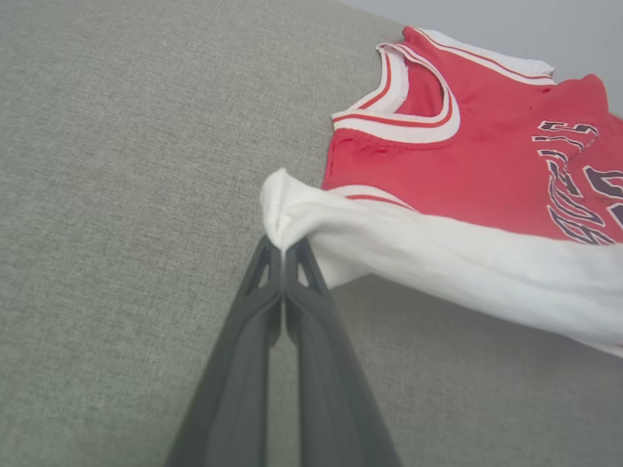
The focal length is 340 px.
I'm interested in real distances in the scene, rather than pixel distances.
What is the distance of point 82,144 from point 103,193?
3.4 centimetres

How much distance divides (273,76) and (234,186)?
10.8 cm

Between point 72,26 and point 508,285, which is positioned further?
point 72,26

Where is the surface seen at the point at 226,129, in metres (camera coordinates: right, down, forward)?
(-0.051, -0.062, 0.199)

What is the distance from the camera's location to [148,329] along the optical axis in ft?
0.452

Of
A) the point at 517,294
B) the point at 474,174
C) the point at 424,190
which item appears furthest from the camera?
the point at 474,174

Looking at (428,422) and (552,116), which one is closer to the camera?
(428,422)

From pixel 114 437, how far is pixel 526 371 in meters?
0.190

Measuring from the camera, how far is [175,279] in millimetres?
149

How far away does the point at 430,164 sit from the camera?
0.236 m

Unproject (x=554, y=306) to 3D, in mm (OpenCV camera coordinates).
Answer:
(80, 24, 116)

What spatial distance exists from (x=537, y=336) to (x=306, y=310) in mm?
176

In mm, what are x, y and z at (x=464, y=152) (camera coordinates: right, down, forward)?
(113, -60, 254)

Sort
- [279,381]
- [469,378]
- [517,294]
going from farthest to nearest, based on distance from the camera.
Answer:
[469,378] > [279,381] > [517,294]

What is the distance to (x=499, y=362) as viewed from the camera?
17.9cm

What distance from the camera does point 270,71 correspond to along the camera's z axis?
9.60 inches

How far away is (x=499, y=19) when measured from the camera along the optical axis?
54.5 centimetres

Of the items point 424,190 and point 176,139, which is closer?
point 176,139

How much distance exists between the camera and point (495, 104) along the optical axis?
0.299m

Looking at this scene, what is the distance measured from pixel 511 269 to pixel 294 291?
8.0 cm

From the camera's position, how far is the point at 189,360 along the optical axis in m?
0.137

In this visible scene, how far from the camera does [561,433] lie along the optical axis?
17.1cm

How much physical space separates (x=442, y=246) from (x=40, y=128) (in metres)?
0.204
